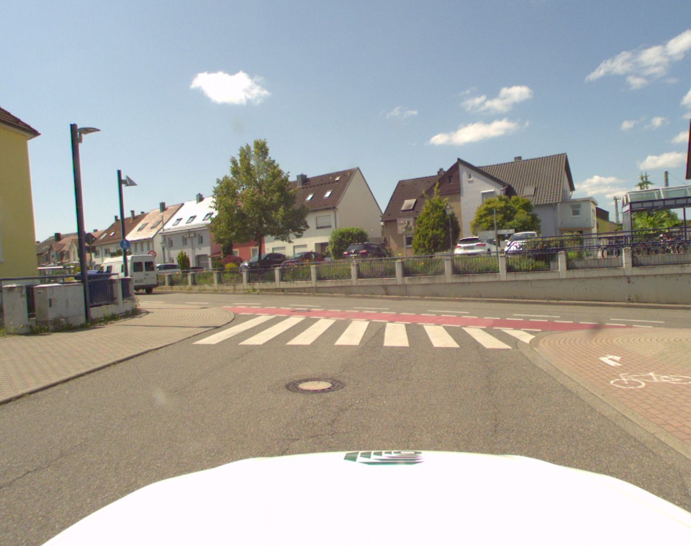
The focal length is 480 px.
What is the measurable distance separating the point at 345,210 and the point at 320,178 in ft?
27.4

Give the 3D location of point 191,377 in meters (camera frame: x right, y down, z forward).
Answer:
(-2.19, 1.49, 7.00)

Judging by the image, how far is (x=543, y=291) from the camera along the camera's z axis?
20.7 m

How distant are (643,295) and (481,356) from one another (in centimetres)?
1494

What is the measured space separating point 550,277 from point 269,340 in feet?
48.5

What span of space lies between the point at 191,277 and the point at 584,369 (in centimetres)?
2868

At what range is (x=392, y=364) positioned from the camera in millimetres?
7506

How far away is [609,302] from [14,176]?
24.7 meters

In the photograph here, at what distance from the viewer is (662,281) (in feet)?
61.3

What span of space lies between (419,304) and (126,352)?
13199 mm

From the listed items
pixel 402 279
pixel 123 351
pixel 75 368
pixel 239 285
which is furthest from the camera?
pixel 239 285

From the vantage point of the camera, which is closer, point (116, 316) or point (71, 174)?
point (71, 174)

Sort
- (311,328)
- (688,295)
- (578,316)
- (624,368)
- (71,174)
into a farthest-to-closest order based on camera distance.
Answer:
1. (688,295)
2. (578,316)
3. (71,174)
4. (311,328)
5. (624,368)

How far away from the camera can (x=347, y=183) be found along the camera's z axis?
177ft

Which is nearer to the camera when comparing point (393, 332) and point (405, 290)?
point (393, 332)

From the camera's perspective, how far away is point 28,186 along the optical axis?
2048 centimetres

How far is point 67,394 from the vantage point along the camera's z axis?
20.8ft

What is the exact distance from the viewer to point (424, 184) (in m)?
48.5

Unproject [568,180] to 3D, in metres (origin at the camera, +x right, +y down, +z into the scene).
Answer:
(21.44, -8.74, 44.13)

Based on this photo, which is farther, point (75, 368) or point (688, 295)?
point (688, 295)

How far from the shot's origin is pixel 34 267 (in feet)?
67.2

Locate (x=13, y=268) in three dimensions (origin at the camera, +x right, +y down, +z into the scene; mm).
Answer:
(-12820, -174, 19394)

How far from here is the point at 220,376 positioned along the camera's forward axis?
23.0 ft
